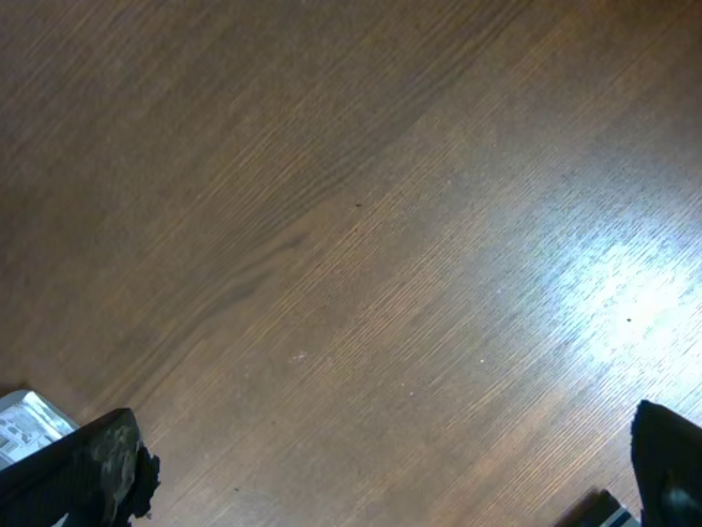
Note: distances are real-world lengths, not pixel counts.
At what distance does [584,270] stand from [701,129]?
131 mm

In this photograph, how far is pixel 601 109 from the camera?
0.329 meters

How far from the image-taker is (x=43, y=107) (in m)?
0.321

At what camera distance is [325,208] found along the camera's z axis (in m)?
0.336

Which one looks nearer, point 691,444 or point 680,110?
point 691,444

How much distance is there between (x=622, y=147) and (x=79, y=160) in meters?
0.381

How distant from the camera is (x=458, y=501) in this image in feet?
1.237

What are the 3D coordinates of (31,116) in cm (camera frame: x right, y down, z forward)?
(-21.3, -9.8, 32.1)

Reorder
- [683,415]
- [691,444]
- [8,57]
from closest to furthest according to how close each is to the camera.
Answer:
[691,444]
[8,57]
[683,415]

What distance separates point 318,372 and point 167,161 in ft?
0.602

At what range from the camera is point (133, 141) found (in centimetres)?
32.6

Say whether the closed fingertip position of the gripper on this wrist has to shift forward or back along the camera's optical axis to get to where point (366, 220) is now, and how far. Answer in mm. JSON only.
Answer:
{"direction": "forward", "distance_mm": 244}

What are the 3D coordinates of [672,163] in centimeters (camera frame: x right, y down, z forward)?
(23.6, -7.4, 33.7)

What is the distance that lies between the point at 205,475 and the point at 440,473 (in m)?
0.183

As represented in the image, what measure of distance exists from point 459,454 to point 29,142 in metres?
0.383

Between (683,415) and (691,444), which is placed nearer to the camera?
(691,444)

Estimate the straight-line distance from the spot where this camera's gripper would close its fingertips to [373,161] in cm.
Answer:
26.0

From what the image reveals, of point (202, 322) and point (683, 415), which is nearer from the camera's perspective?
point (202, 322)

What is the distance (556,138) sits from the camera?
33.2 centimetres

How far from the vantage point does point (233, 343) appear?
0.350 m

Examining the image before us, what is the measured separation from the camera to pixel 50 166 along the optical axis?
32.7 cm

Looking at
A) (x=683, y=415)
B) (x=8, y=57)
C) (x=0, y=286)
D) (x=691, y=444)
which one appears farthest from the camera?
(x=683, y=415)

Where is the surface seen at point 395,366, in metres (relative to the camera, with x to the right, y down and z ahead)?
(0.034, 0.078, 0.357)

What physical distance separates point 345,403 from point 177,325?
136 millimetres

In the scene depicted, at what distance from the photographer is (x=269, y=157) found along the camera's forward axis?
12.98 inches

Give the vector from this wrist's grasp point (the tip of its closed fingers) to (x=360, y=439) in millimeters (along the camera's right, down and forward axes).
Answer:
(4, 101, 271)

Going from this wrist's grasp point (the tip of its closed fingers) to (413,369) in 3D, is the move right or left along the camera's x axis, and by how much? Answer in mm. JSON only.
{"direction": "right", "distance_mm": 44}
